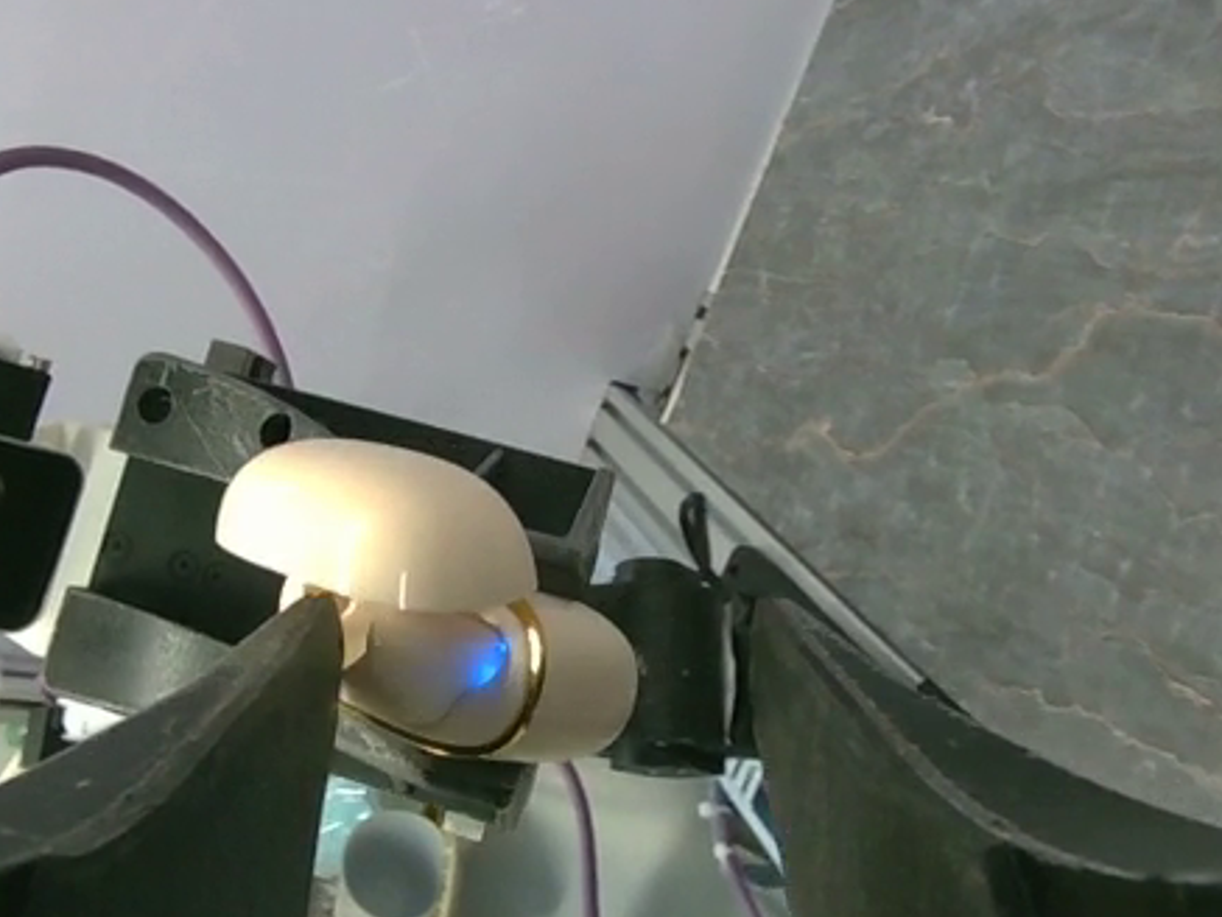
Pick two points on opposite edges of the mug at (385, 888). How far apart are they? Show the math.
Real size ≈ 7.5 cm
Endpoints: (339, 877), (439, 902)
Apparent size = √((439 - 339)² + (902 - 877)²) = 103 px
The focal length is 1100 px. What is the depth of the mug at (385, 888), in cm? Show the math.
Distance from the camera = focal length × real size / apparent size = 1100 × 7.5 / 103 = 80.1 cm
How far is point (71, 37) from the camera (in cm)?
57.9
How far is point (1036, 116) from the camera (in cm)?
48.4
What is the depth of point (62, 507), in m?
0.241
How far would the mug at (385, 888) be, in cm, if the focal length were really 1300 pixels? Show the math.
Distance from the camera = focal length × real size / apparent size = 1300 × 7.5 / 103 = 94.7 cm
